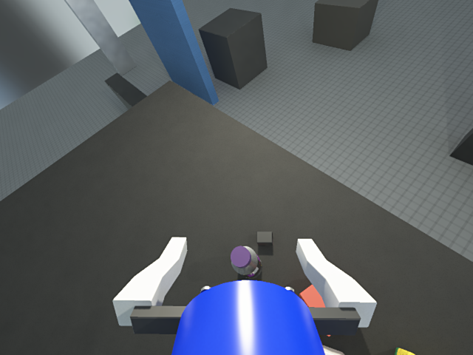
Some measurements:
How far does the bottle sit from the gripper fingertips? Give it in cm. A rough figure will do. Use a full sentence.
The bottle is located 18 centimeters from the end effector's fingertips.
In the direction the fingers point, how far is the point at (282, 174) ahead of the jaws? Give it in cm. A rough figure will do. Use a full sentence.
The remaining forward travel before the fingers are even with the point at (282, 174) is 32 centimeters.
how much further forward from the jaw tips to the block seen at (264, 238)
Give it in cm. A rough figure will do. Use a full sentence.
Ignoring sideways offset, the block seen at (264, 238) is ahead of the fingertips along the gripper's pointing direction by 20 centimeters.
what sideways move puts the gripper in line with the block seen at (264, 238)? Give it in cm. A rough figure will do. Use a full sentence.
To line the gripper up with the block seen at (264, 238), it needs to move 5 centimeters to the right.
